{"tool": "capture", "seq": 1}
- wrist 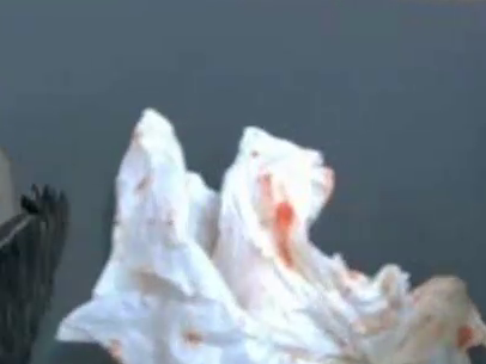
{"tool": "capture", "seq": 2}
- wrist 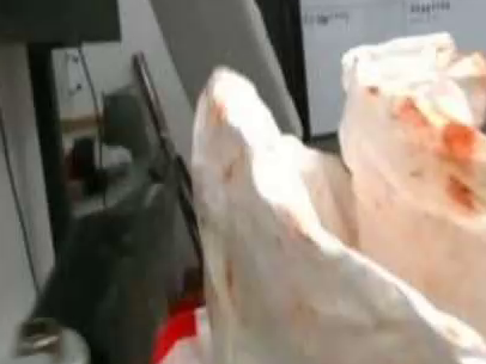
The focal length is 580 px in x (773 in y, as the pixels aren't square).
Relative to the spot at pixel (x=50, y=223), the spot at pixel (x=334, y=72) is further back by 137.9cm.
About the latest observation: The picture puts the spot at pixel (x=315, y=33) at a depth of 265.4cm.
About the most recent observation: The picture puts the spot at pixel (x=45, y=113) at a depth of 122.6cm.
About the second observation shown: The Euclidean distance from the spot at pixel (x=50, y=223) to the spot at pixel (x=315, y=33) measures 166.5cm.
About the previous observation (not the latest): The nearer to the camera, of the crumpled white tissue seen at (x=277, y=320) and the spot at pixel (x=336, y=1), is the crumpled white tissue seen at (x=277, y=320).
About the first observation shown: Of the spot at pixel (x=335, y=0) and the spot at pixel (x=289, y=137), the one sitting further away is the spot at pixel (x=335, y=0).
